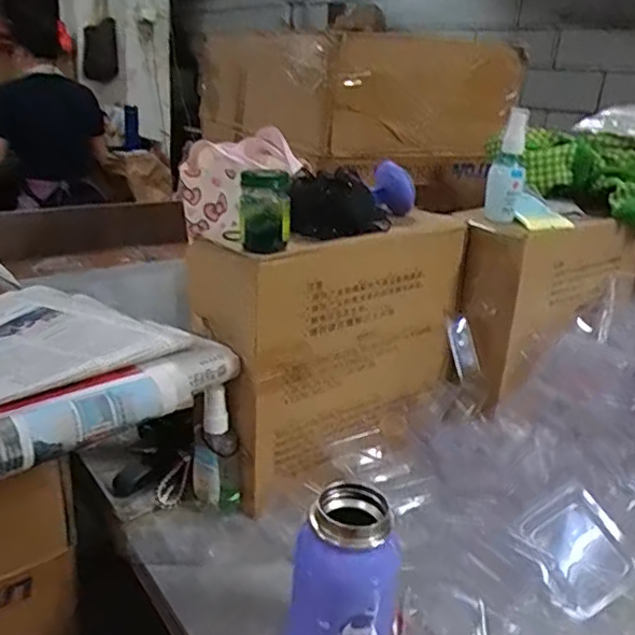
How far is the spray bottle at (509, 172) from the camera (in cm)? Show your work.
Opposite edges: (520, 107), (497, 223)
Physical span ≈ 12.7 cm
Span in pixels = √((520 − 497)² + (223 − 107)²) = 118 px
Focal length ≈ 650 px
Depth = focal length × physical span ÷ span in pixels = 650 × 12.7 ÷ 118 = 70.0 cm
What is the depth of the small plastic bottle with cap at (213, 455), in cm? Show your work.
Opposite edges: (215, 386), (220, 508)
Physical span ≈ 11.6 cm
Span in pixels = √((220 − 215)² + (508 − 386)²) = 122 px
Depth = focal length × physical span ÷ span in pixels = 650 × 11.6 ÷ 122 = 61.8 cm
